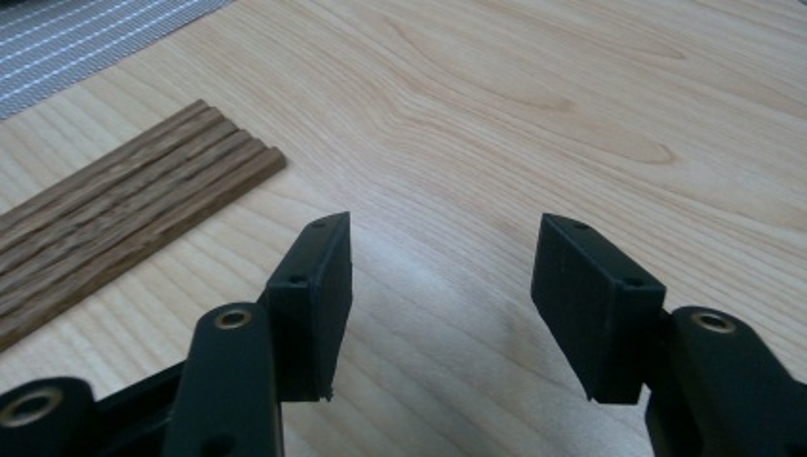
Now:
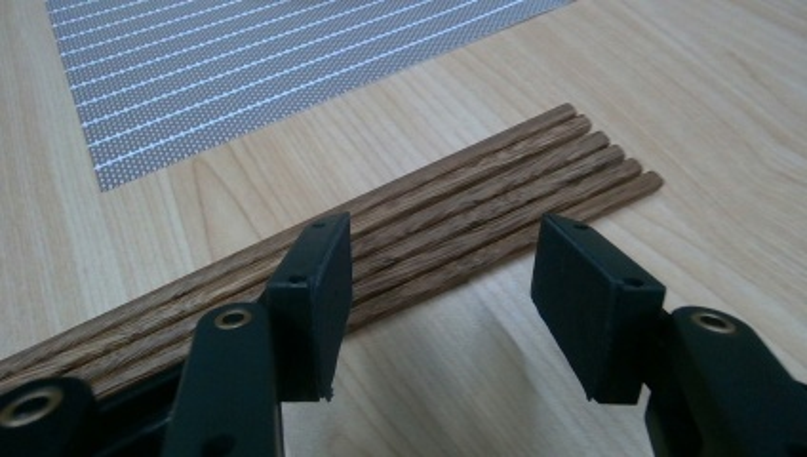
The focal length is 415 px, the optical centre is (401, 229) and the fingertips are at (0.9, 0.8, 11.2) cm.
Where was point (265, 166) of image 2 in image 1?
out of view
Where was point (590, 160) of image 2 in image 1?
[212, 151]
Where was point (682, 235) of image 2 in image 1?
[307, 200]
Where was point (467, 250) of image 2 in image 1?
[55, 281]
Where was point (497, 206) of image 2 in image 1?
[101, 223]
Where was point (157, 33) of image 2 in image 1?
out of view
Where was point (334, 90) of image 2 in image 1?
out of view
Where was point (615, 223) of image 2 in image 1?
[242, 207]
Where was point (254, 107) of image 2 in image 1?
out of view
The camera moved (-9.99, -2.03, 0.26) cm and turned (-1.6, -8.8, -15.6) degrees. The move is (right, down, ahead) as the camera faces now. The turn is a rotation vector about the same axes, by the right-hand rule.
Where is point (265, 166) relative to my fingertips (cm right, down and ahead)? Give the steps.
Same point in image 1: out of view, so can't triangulate
Estimated depth: about 15.1 cm
Right of the camera = (x - centre x) * depth / focal length = (265 - 401) * 15.1 / 415 = -4.9 cm
Down from the camera = (y - centre y) * depth / focal length = (166 - 229) * 15.1 / 415 = -2.3 cm
Offset = (right, down, depth) - fingertips = (-4.9, -2.3, 15.1) - (0.9, 0.8, 11.2) = (-5.8, -3.1, 3.9) cm
Would closing now pinch that exact spot? no
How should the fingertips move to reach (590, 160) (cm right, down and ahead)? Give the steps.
Same point in image 1: (212, 151)
Lens distortion: small
Without the rotation = (212, 151) rotated by (1.6, 8.8, 15.6) degrees = (310, 106)
Disparity in x = 310 - 590 = -280 px
Pixels from centre = 310 - 401 = -91 px
Depth = (focal length * move right - pixels from centre * move ahead) / disparity = (415 * (-9.99) - (-91) * 0.26) / (-280) = (-4145.85 - (-23.66)) / (-280) = -4122.19 / (-280) = 14.7 cm
Right of the camera = (x - centre x) * depth / focal length = (590 - 401) * 14.7 / 415 = 6.7 cm
Down from the camera = (y - centre y) * depth / focal length = (160 - 229) * 14.7 / 415 = -2.4 cm
Offset = (right, down, depth) - fingertips = (6.7, -2.4, 14.7) - (0.9, 0.8, 11.2) = (5.8, -3.2, 3.5) cm
Would closing now pinch that exact spot? no
